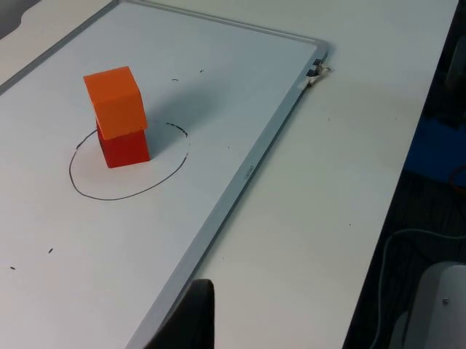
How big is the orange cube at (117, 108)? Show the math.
Real span ≈ 6.9 cm
Opposite edges: (107, 70), (125, 134)
Apparent span = √((125 - 107)² + (134 - 70)²) = 66 px
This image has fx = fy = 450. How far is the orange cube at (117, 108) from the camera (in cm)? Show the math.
Distance from the camera = focal length × real span / apparent span = 450 × 6.9 / 66 = 47.0 cm
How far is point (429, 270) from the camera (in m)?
0.682
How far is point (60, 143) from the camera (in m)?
0.555
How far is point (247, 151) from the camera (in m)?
0.541
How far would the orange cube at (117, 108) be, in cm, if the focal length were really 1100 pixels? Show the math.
Distance from the camera = focal length × real span / apparent span = 1100 × 6.9 / 66 = 115.0 cm
